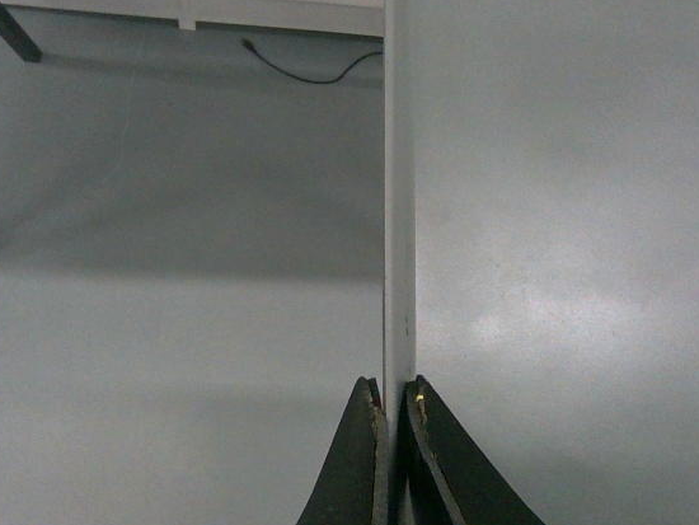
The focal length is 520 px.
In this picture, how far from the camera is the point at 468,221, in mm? approx. 116 millimetres
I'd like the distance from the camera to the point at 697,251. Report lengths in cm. approx. 12.0 centimetres
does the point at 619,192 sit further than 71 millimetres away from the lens yes
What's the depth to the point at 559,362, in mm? approx. 108 millimetres
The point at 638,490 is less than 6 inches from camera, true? yes
